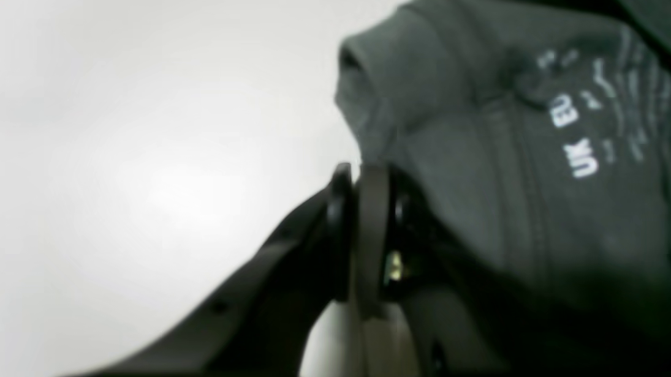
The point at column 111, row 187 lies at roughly 0.165 m from the camera.
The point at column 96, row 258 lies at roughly 0.161 m from the camera.
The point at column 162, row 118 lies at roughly 0.165 m from the camera.
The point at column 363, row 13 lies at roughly 0.153 m from the camera.
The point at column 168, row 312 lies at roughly 0.150 m from the camera.
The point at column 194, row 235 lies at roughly 0.153 m from the camera.
